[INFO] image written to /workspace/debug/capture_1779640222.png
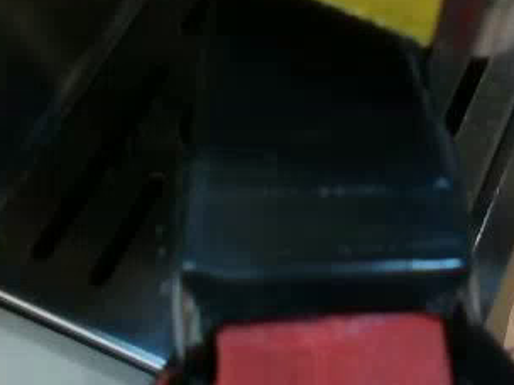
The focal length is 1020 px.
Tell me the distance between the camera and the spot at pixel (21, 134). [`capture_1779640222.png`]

That's 0.266 m.

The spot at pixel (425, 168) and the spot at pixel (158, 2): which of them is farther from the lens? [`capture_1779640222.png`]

The spot at pixel (158, 2) is farther.

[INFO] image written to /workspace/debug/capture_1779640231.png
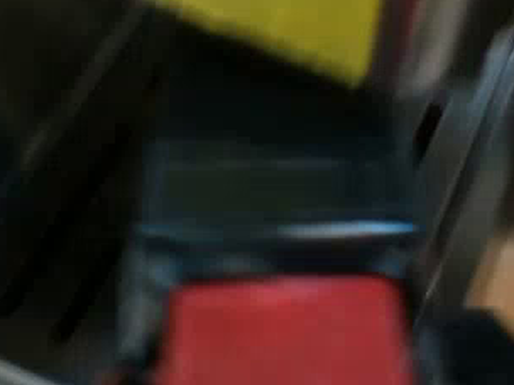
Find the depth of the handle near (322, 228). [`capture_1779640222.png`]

It's 0.088 m away.

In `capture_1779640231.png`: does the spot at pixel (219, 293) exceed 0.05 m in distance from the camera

yes

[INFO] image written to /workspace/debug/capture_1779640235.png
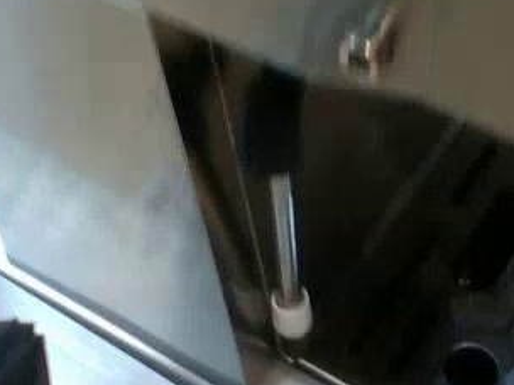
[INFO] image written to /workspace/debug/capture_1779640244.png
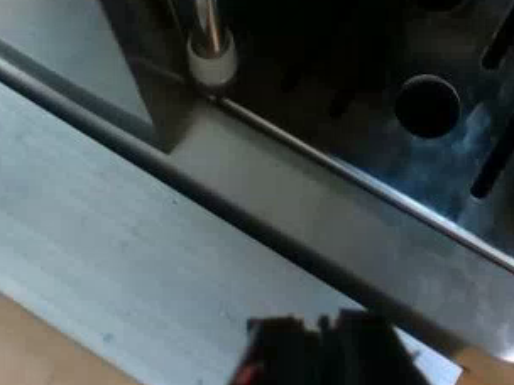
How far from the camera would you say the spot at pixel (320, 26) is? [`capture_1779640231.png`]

Depth: 0.086 m.

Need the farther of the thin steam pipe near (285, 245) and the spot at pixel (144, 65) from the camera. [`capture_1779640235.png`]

Probably the thin steam pipe near (285, 245).

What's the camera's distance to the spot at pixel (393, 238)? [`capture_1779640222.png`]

Roughly 0.088 m.

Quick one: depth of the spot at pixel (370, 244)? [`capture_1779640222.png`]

Roughly 0.087 m from the viewpoint.

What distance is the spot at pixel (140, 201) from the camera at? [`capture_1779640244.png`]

Approximately 0.291 m.

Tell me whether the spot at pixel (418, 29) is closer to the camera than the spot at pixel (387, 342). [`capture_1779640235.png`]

yes

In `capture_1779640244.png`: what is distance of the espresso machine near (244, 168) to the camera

That's 0.291 m.

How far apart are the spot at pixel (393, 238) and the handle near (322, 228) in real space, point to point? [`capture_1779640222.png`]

They're about 0.006 m apart.

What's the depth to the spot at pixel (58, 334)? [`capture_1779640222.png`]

The spot at pixel (58, 334) sits about 0.246 m away.

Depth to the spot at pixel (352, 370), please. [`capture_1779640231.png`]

The depth is 0.087 m.

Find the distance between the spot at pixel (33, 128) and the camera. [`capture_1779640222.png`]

About 0.271 m.

